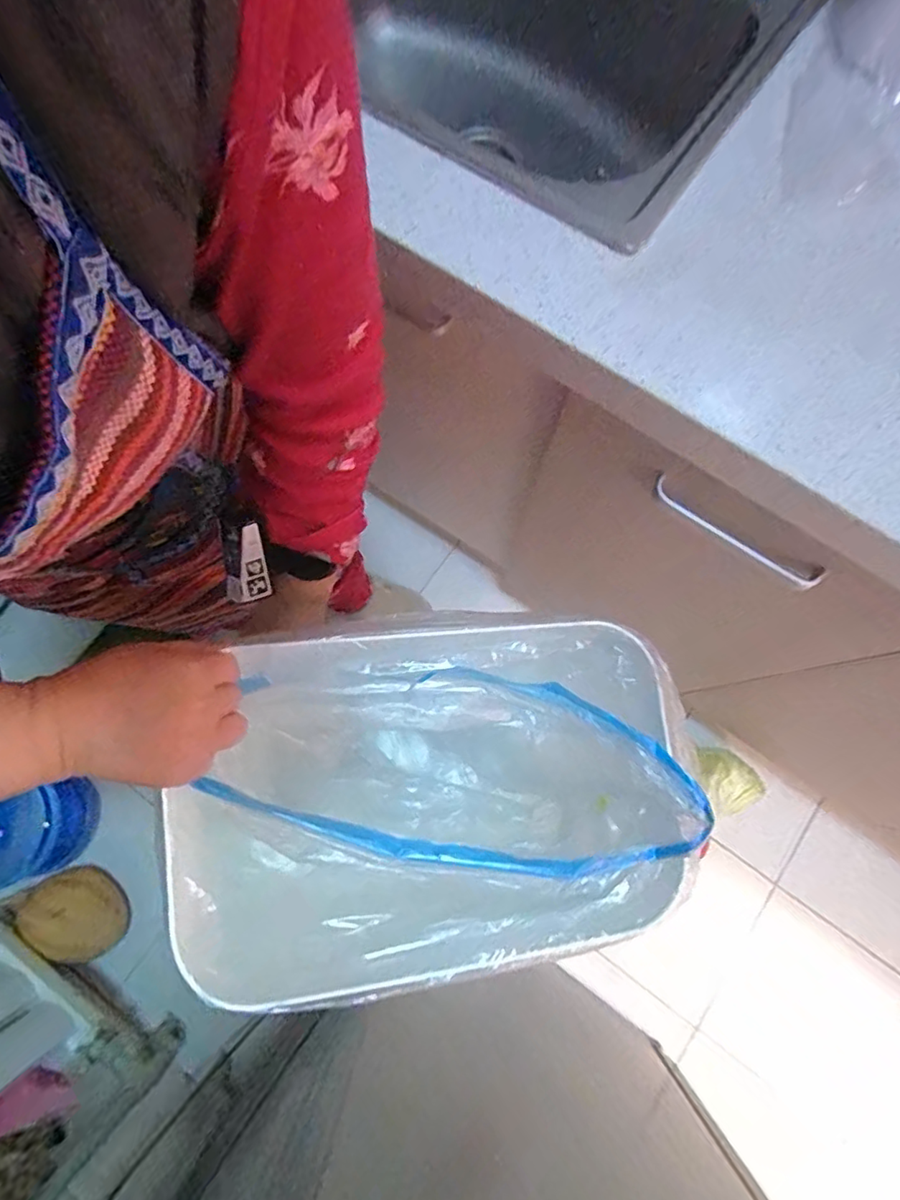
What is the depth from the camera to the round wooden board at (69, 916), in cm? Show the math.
Edge pixels: (22, 942), (124, 891)
True span parallel to the image plane: about 20.1 cm
Span in the image = sqrt((124 - 22)^2 + (942 - 891)^2) = 114 px
Focal length: about 570 px
Distance = focal length * true span / span in the image = 570 * 20.1 / 114 = 100.5 cm
